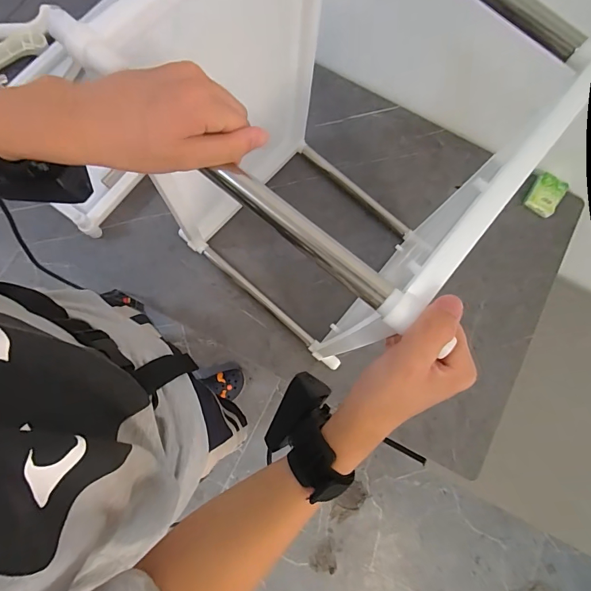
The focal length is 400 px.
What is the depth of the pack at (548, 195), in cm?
78.4
